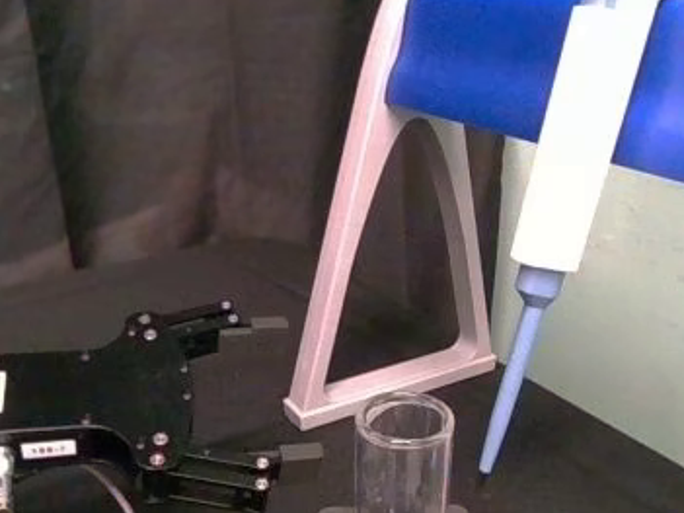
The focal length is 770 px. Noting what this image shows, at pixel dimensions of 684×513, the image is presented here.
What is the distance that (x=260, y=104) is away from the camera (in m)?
0.776

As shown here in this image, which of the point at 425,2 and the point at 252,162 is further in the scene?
the point at 252,162

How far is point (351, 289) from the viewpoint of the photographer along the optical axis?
0.696 meters

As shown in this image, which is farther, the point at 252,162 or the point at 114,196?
the point at 252,162

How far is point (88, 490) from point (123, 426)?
0.151 meters

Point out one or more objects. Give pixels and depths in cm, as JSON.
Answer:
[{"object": "test tube", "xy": [398, 482], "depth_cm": 14.0}]

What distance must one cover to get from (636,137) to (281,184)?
1.758ft

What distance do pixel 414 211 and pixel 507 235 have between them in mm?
114

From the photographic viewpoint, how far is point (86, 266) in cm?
74.4

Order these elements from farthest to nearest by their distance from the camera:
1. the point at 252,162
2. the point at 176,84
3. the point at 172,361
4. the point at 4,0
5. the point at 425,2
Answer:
the point at 252,162 > the point at 176,84 > the point at 4,0 > the point at 425,2 > the point at 172,361

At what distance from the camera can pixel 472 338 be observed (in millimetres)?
569

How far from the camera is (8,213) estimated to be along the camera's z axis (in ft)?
2.257

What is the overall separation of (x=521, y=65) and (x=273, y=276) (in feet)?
1.319

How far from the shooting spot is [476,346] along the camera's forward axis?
1.871 ft

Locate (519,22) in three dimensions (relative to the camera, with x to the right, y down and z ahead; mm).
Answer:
(83, -110, 367)

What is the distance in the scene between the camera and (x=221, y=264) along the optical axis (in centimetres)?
75.3

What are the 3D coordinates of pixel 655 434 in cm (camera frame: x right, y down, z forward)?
(34.6, 19.6, 83.9)

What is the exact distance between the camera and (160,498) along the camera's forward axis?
1.014ft
